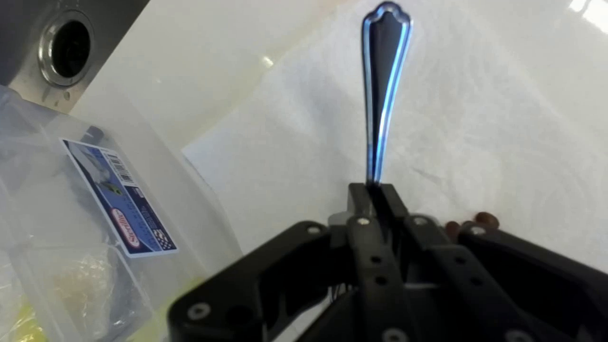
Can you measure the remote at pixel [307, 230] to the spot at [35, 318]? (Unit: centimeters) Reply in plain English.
I'd need a view that shows the remote, and this one doesn't.
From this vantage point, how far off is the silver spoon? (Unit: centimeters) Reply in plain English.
14.6 centimetres, roughly.
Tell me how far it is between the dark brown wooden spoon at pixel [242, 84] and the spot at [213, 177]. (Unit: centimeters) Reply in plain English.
I can't see the dark brown wooden spoon here.
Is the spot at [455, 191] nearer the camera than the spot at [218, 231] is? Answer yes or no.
Yes
